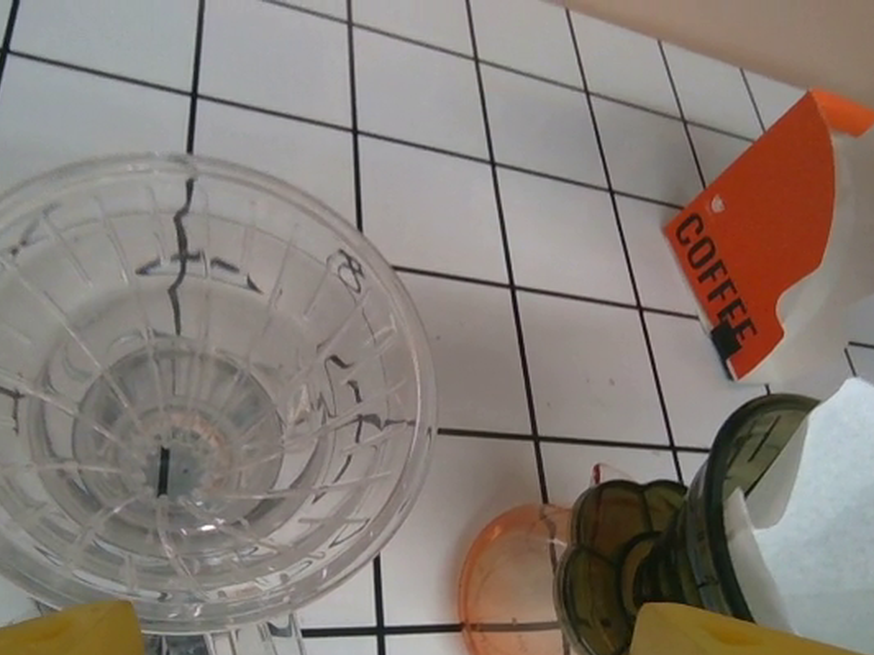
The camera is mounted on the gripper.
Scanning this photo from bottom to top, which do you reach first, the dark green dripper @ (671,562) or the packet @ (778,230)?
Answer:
the dark green dripper
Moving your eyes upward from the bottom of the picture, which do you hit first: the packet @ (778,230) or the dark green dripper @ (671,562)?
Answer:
the dark green dripper
